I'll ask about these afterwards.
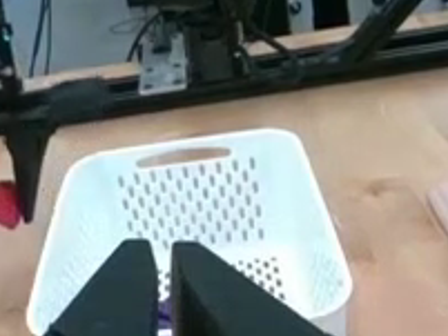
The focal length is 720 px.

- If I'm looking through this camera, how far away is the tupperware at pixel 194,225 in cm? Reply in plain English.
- Close to 51.2 centimetres.
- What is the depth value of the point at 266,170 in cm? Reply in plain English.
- It's about 49.5 centimetres away.
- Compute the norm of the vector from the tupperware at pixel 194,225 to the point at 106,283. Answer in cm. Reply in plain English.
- They're about 42.5 centimetres apart.
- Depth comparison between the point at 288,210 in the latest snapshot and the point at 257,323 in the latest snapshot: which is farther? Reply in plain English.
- The farther one is the point at 288,210 in the latest snapshot.
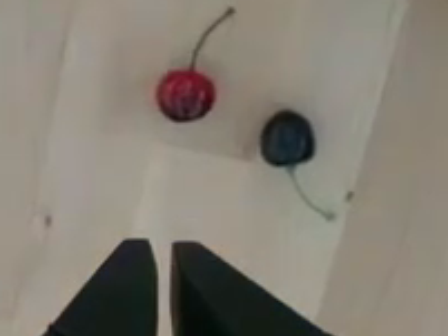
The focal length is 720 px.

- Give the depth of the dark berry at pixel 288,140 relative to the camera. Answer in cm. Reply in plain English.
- Estimated at 31.5 centimetres.
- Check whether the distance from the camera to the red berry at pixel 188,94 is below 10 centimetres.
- No
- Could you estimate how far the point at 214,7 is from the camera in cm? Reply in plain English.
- It's 32.0 centimetres away.
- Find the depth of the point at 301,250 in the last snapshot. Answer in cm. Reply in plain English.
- Maybe 34.5 centimetres.
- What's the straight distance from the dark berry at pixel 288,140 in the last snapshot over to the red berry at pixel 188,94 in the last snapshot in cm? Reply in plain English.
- Straight line: 4.7 centimetres.
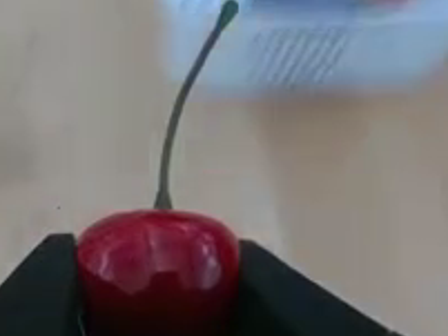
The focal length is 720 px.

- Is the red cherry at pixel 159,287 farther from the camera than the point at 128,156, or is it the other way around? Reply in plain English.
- It would be the point at 128,156.
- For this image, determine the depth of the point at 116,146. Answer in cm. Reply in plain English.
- Somewhere near 33.9 centimetres.
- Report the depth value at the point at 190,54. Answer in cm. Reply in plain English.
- Approximately 33.4 centimetres.
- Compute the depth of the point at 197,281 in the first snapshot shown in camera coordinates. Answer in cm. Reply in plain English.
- About 9.2 centimetres.
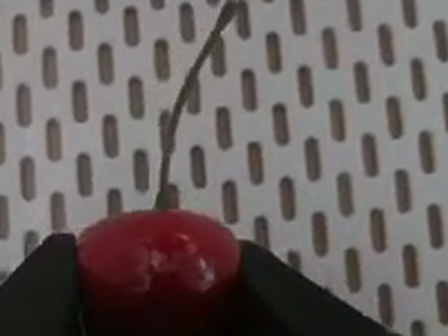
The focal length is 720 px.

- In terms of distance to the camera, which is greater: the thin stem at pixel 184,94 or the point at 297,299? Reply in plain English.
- The thin stem at pixel 184,94.
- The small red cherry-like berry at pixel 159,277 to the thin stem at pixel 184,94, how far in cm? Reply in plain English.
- The distance is about 5.9 centimetres.
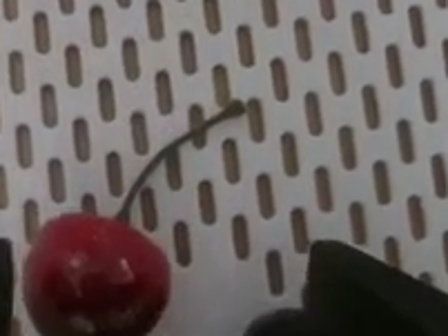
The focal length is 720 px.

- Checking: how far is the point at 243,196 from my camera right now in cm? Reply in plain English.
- Estimated at 14.0 centimetres.
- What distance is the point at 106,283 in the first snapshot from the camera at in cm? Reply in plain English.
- Depth: 8.8 centimetres.
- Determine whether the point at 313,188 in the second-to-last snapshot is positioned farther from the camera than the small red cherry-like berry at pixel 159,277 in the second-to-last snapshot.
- Yes
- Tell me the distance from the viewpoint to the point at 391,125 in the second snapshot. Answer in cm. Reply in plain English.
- The point at 391,125 in the second snapshot sits about 33.6 centimetres away.
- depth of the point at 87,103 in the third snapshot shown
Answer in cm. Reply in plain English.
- Its depth is about 34.5 centimetres.
